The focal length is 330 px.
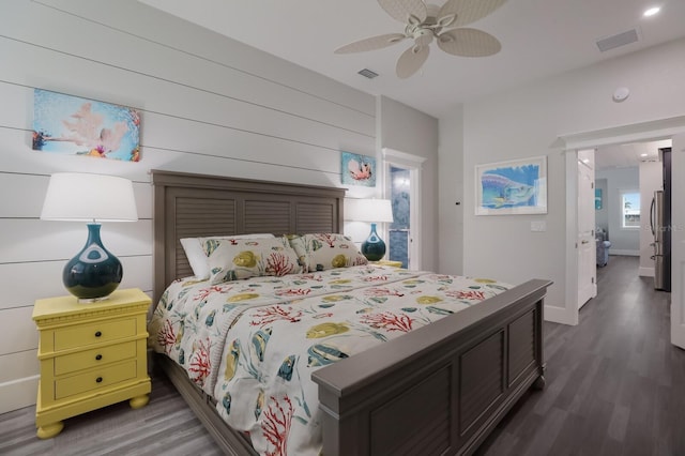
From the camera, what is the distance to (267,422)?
1151 millimetres

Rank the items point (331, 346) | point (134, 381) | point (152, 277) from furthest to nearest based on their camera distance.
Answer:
point (152, 277) > point (134, 381) > point (331, 346)

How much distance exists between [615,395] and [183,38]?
411 cm

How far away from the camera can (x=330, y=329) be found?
4.11 ft

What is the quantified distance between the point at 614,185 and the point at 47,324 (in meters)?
13.1

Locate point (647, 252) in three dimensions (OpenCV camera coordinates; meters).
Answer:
(6.06, 0.48, 6.48)

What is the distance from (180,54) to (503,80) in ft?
11.2

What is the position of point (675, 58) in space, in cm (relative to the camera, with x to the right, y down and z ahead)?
(307, -156, 300)

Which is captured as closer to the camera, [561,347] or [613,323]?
[561,347]

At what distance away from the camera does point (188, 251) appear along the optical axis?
8.25 feet

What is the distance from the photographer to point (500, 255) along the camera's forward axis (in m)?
4.17

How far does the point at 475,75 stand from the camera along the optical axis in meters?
3.68

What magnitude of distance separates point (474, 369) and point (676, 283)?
107 inches

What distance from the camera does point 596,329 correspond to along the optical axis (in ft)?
11.1

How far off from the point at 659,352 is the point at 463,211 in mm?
2419

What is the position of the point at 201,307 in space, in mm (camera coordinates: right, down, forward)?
(-781, 442, 1808)

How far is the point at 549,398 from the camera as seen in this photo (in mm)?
2084

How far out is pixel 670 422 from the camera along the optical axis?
6.00 feet

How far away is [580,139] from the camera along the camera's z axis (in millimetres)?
3531

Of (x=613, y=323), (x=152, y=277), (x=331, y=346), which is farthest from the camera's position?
(x=613, y=323)

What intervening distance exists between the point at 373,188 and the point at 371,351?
131 inches

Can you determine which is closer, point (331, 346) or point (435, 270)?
point (331, 346)
